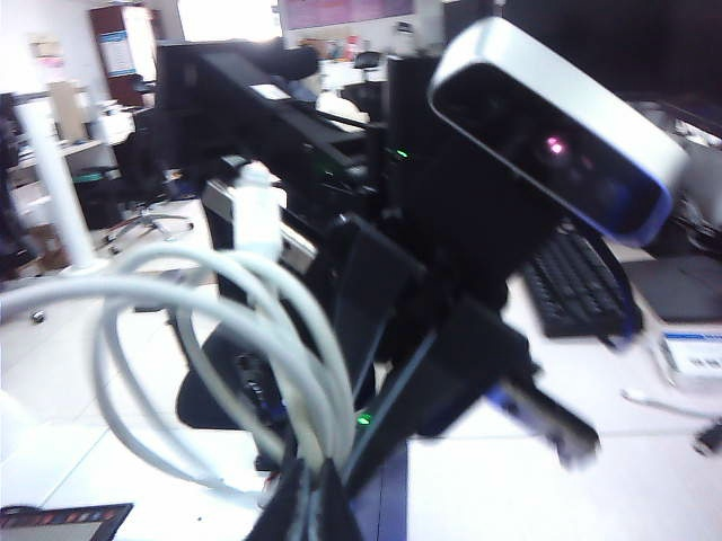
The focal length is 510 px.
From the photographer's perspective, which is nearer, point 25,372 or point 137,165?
point 25,372

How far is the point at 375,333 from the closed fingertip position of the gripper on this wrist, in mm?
71

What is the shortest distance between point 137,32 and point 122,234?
2.88 metres

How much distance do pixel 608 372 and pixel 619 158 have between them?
61.6cm

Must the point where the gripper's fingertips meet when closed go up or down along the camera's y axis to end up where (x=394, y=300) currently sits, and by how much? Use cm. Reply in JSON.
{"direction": "up", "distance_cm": 2.7}

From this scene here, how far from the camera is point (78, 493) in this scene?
1.876ft

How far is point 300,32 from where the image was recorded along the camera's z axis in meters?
6.50

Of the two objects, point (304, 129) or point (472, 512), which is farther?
point (472, 512)

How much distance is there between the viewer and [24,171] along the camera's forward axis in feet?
11.70

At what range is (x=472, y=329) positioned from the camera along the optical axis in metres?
0.16

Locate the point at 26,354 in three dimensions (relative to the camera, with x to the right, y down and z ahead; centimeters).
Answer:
(-173.6, 43.6, 262.1)

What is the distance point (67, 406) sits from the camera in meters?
2.15

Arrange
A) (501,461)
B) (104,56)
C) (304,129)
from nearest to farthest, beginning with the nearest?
(304,129) < (501,461) < (104,56)

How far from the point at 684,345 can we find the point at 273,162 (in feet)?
1.96

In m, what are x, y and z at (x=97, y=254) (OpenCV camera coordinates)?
(-1.914, -0.105, 3.655)

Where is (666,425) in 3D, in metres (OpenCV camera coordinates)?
(0.330, 0.173, 0.570)

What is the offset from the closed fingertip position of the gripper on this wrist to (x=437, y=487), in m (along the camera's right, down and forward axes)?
(0.080, 0.187, 0.432)

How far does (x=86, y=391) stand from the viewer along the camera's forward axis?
2238mm

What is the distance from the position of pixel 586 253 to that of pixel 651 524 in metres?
0.58

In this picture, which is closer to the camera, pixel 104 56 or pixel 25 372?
pixel 25 372

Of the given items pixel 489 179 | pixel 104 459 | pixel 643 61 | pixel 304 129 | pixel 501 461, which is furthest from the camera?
pixel 643 61

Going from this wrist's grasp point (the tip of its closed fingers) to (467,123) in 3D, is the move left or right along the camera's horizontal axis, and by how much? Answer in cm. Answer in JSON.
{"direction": "right", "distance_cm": 3.7}

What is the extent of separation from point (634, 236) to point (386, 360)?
8.5cm

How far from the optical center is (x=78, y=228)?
3.50 meters

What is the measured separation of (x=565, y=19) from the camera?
4.084ft

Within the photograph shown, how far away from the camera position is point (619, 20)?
1112mm

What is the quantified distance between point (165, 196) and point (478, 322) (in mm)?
4195
